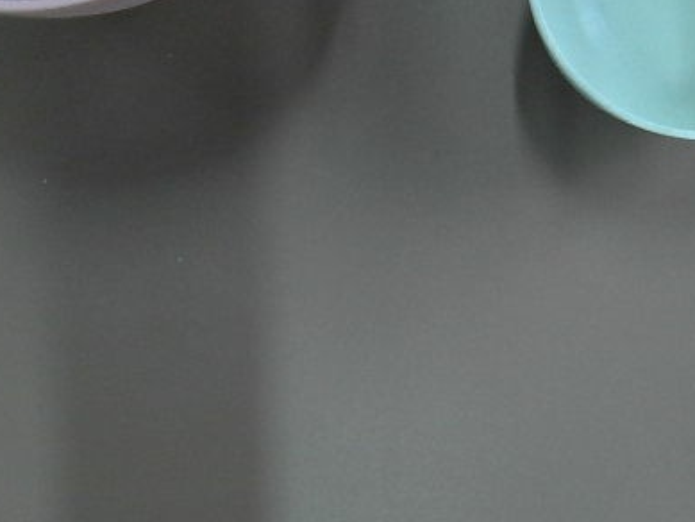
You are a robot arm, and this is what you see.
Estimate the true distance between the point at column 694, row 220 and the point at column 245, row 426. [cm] The segment joining the point at column 694, row 220 and the point at column 245, row 426 has a length of 21.7 cm.
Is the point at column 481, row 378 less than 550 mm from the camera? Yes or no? Yes.
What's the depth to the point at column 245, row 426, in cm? The point at column 245, row 426 has a depth from the camera of 36.8 cm.
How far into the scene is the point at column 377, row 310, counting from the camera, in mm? From the lens, the point at column 377, row 310 is about 363 mm away.
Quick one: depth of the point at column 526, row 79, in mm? The distance from the camera to the point at column 526, row 79 is 356 mm.
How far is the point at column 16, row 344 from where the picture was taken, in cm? The range from the camera to the point at column 16, row 344 is 37.2 cm.
